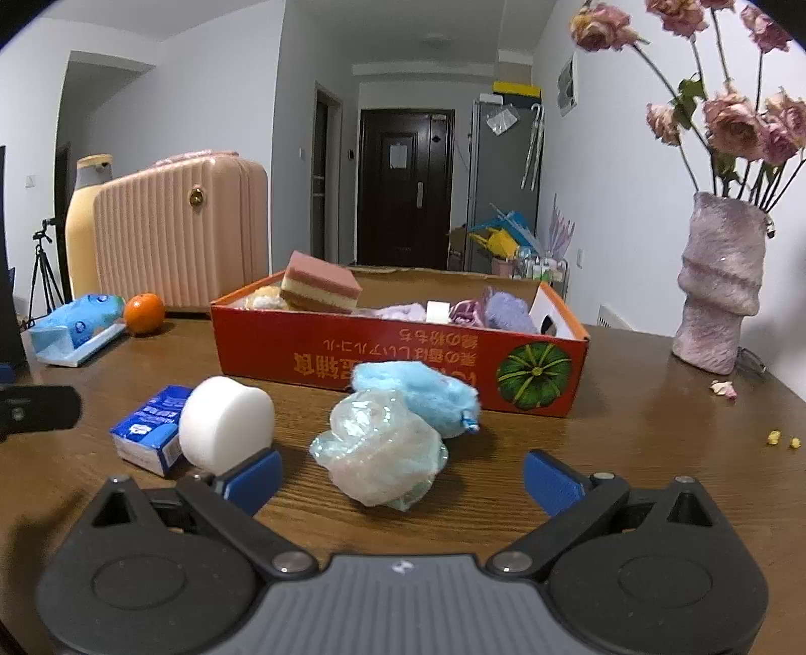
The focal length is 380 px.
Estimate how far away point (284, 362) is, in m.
0.320
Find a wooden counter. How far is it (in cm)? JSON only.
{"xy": [629, 429], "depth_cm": 27.9}
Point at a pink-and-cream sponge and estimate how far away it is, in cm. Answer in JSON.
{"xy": [319, 284], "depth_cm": 32.2}
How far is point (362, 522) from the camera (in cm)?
19.3
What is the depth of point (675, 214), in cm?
78.0
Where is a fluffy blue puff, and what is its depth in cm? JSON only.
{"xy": [417, 396], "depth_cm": 21.7}
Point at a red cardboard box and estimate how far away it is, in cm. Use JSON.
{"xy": [403, 337], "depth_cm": 28.7}
